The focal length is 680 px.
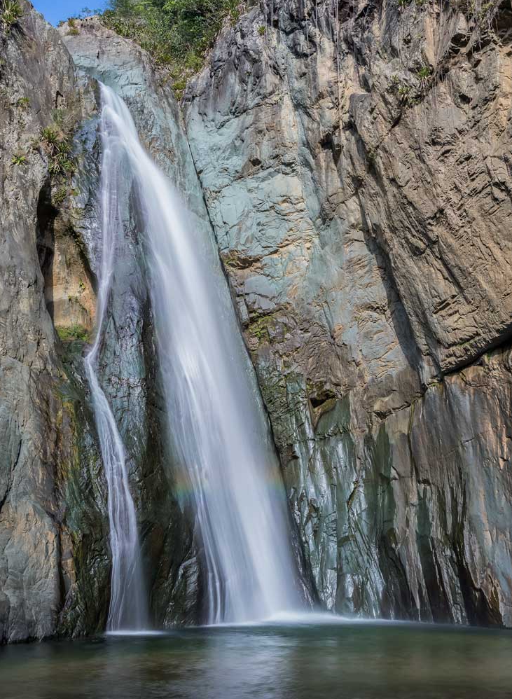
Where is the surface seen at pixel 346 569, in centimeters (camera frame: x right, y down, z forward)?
(176, 430, 1348)

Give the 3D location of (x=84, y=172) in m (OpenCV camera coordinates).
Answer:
(-3.94, -4.06, 15.51)

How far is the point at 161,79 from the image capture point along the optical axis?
1997 centimetres

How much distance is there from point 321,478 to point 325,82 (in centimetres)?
901

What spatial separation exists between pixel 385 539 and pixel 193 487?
149 inches

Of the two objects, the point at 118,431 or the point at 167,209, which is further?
the point at 167,209

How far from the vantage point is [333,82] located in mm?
15528

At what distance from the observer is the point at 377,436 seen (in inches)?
540

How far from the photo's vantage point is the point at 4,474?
411 inches

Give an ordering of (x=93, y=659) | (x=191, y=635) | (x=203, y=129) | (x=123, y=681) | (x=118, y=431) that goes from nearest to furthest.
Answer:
1. (x=123, y=681)
2. (x=93, y=659)
3. (x=191, y=635)
4. (x=118, y=431)
5. (x=203, y=129)

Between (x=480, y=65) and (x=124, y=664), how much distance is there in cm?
1092

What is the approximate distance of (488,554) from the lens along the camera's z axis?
11210 millimetres

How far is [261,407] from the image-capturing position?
15605 millimetres

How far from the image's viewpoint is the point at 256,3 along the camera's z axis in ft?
62.1

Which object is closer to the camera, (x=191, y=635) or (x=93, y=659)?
(x=93, y=659)

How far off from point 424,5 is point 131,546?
38.0 feet

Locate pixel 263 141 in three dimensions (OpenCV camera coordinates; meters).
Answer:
(0.19, -5.24, 17.00)

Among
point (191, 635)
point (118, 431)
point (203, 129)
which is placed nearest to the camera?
point (191, 635)

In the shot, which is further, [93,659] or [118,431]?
[118,431]

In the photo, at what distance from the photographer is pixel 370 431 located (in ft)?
45.5

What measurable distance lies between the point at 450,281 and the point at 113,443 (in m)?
6.74

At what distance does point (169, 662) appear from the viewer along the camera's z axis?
26.2ft

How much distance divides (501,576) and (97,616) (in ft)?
20.9
